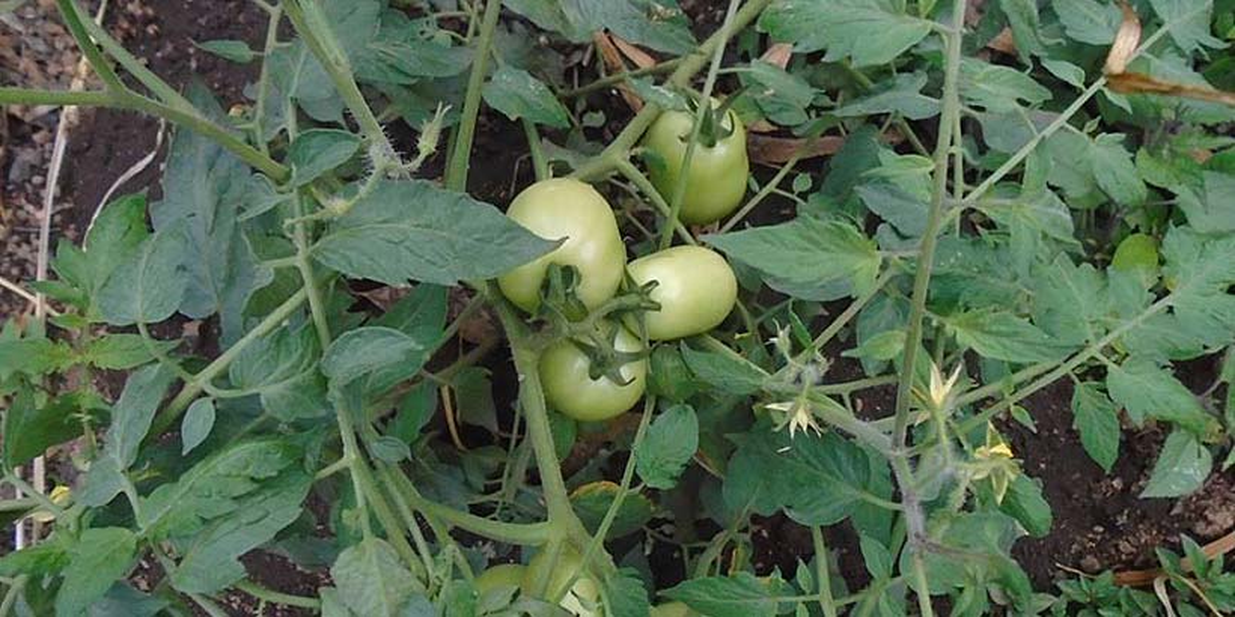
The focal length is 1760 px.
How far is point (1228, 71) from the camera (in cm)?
87.8
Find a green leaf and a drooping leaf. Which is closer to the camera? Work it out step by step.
Green leaf: pixel (208, 223), depth ≈ 69.5 cm
Drooping leaf: pixel (425, 238), depth ≈ 61.8 cm
Compare the depths: 61.8 < 69.5
Closer: drooping leaf
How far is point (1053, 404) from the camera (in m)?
0.929
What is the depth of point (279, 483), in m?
0.636
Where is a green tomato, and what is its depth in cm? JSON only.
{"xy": [577, 247], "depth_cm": 73.6}
